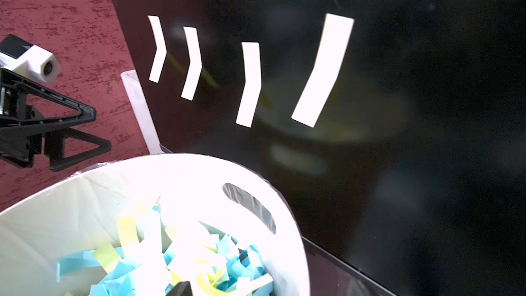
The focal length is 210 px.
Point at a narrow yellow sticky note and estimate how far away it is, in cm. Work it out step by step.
Pixel: (105, 255)
Edge pixels: (99, 247), (115, 266)
Span in pixels = sqrt((115 - 99)**2 + (266 - 247)**2) = 25 px
True span ~ 2.9 cm
Distance from the camera = focal length * true span / span in pixels = 210 * 2.9 / 25 = 24.4 cm
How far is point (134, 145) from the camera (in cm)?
71.2
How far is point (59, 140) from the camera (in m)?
0.310
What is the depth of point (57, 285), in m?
0.218
